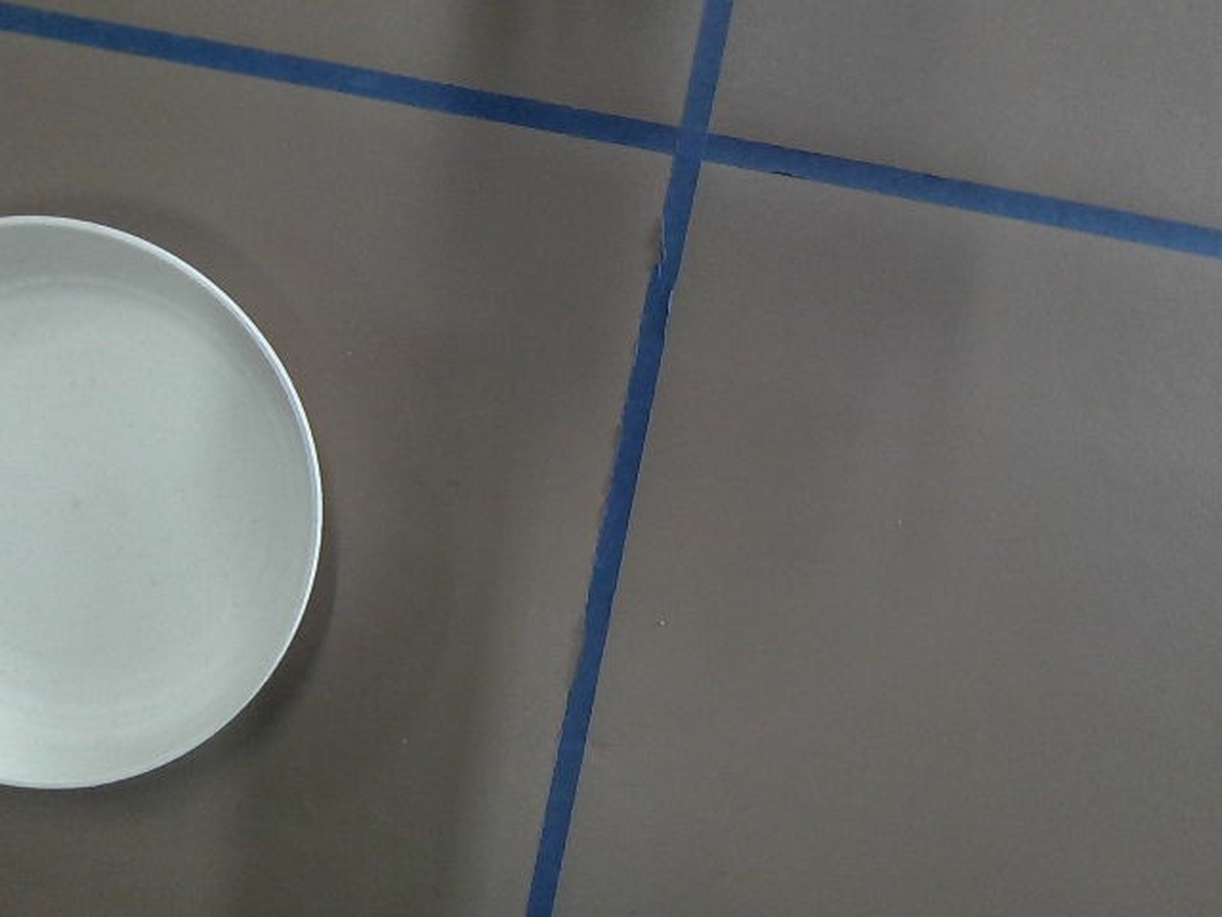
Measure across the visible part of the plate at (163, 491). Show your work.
Physical size: about 18.5 cm
Opposite edges: (161, 249), (161, 763)
Size in the image = 763 - 249 = 514 px
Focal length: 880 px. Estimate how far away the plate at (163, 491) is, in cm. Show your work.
Distance from the camera = focal length * physical size / size in the image = 880 * 18.5 / 514 = 31.7 cm
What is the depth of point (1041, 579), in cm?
32.3
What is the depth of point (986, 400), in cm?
31.8
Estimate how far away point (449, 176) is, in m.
0.32
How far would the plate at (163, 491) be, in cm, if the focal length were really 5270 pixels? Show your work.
Distance from the camera = focal length * physical size / size in the image = 5270 * 18.5 / 514 = 189.7 cm
